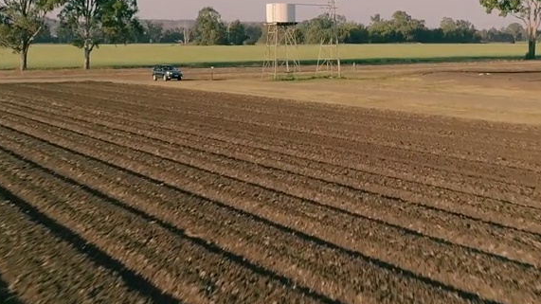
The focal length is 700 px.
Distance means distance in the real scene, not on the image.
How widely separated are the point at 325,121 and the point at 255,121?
2928 mm

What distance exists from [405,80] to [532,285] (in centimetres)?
5031

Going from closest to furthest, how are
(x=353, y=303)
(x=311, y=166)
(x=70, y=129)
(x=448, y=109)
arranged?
1. (x=353, y=303)
2. (x=311, y=166)
3. (x=70, y=129)
4. (x=448, y=109)

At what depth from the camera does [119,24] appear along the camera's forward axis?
251ft

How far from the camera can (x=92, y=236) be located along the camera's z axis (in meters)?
11.5

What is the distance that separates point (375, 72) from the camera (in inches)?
2853

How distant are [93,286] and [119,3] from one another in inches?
2783

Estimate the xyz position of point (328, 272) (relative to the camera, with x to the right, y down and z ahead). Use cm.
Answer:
(78, 159, 949)

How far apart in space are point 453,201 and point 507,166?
4.77m

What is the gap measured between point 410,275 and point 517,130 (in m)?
18.1

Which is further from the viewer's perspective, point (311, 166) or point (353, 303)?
point (311, 166)

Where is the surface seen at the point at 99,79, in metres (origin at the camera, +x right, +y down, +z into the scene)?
(-15.85, -6.84, 65.53)

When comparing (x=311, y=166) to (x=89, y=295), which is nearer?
(x=89, y=295)

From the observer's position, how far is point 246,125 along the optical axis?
27701 millimetres

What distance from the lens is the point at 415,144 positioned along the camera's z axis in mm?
21969

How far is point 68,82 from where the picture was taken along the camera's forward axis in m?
58.9

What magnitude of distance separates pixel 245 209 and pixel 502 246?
477 cm

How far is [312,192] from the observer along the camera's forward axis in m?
14.7

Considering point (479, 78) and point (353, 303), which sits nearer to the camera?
point (353, 303)

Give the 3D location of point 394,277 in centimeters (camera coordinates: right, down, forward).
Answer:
(162, 162, 920)

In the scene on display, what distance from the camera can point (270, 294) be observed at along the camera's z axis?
28.7 ft

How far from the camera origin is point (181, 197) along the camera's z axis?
566 inches

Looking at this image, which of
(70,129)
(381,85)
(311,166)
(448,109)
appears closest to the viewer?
(311,166)
